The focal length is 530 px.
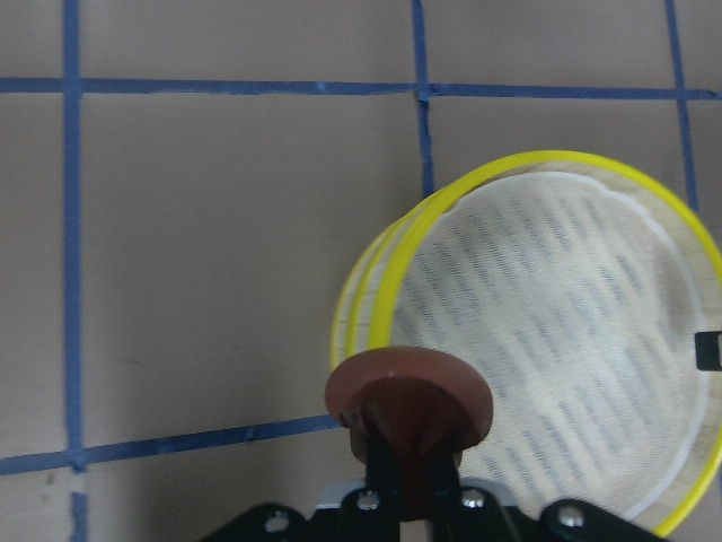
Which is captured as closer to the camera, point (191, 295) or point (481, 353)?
point (481, 353)

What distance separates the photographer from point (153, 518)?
339 millimetres

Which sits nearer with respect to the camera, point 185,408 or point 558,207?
point 558,207

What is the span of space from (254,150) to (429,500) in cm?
28.9

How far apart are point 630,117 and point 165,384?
1.335 ft

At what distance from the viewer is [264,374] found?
0.36 metres

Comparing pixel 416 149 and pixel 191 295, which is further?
pixel 416 149

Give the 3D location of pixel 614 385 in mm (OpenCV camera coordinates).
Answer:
(144, 68, 312)

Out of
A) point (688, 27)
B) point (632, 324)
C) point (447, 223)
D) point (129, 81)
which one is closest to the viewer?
point (447, 223)

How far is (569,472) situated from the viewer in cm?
29.9

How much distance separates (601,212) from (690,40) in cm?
25.1

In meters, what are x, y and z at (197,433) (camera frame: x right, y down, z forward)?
(-0.114, 0.107, 0.347)

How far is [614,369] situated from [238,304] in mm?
240

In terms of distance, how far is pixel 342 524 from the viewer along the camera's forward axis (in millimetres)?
109

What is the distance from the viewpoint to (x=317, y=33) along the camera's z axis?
14.63 inches

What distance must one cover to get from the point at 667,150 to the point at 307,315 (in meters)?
0.33

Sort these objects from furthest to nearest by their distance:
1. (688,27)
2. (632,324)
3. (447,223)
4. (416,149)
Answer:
(688,27), (416,149), (632,324), (447,223)

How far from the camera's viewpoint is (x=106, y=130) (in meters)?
0.34

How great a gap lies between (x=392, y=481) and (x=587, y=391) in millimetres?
222

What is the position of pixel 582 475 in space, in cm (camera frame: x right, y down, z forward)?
(12.1, 11.7, 30.1)

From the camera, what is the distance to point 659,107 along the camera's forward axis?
43.6cm

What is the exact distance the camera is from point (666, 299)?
0.32m

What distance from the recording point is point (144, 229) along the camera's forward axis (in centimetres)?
34.3
